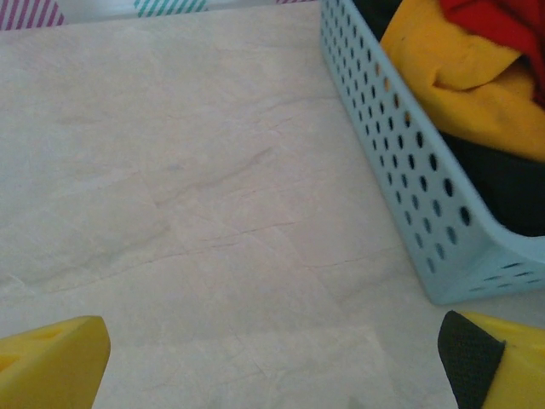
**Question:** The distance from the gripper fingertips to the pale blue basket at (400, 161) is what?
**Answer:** 13.3 centimeters.

